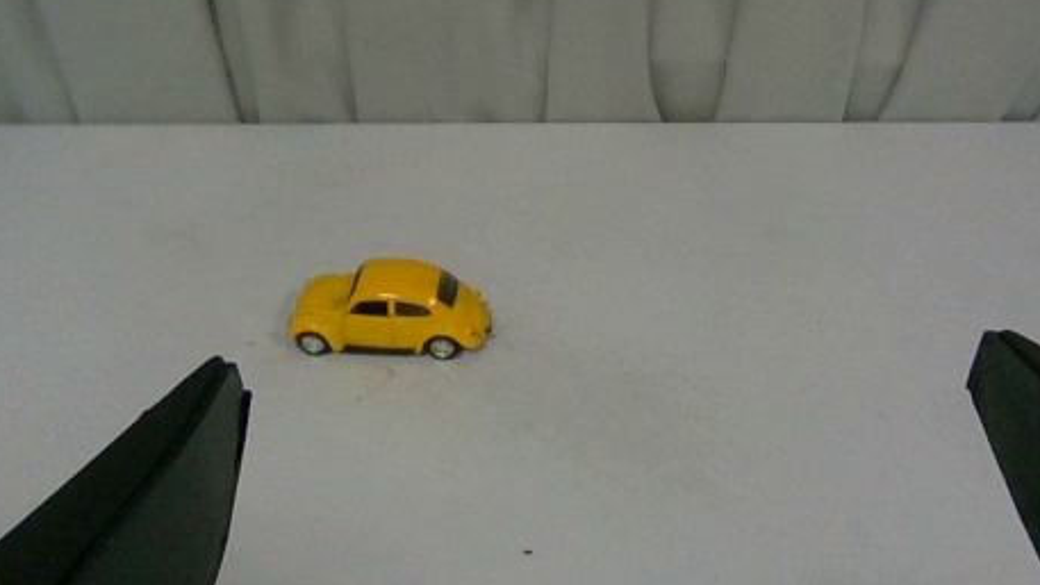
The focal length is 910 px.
Operator: Longest visible extent of the car located at (397, 303) in m? Leave out the unit.
Robot: 0.096
Operator: check: width of the car located at (397, 303) < 0.019 m? Answer yes or no.
Robot: No
